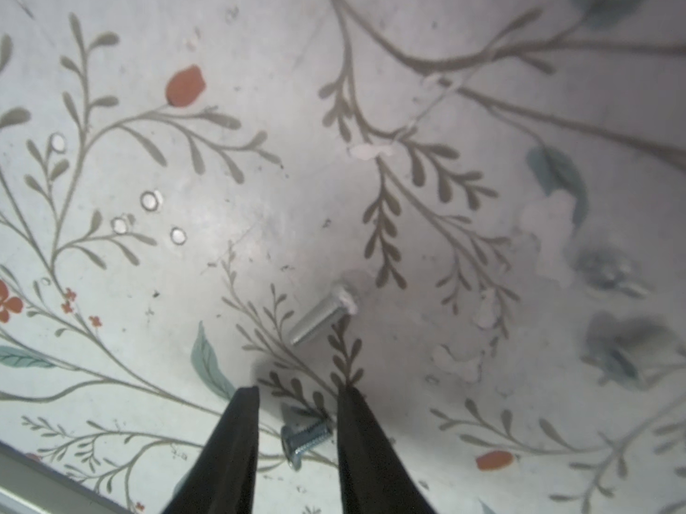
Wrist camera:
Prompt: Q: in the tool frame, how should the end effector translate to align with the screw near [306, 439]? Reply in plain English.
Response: It needs 3 millimeters right and 14 millimeters down.

